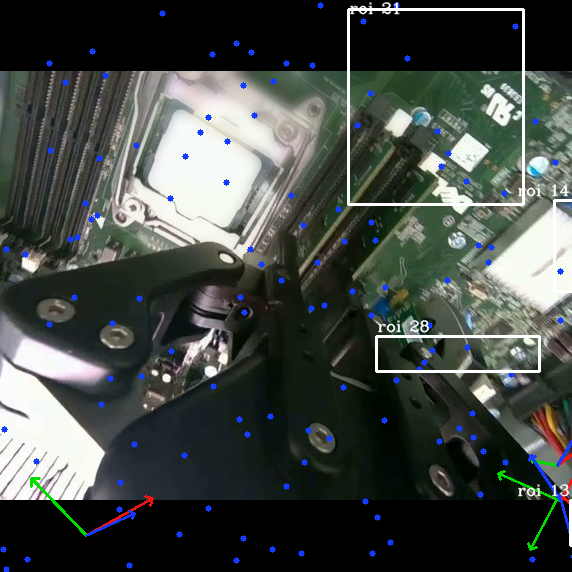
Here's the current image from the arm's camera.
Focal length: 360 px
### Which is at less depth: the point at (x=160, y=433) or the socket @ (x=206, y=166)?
point at (x=160, y=433)

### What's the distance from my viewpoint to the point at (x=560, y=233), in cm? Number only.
16.0

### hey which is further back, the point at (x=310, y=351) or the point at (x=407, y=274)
point at (x=407, y=274)

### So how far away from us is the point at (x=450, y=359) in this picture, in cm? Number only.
13.6

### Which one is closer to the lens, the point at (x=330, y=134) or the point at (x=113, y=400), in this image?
point at (x=113, y=400)

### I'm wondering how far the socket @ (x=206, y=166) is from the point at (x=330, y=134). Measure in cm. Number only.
5.6

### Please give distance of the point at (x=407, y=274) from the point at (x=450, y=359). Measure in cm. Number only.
6.2

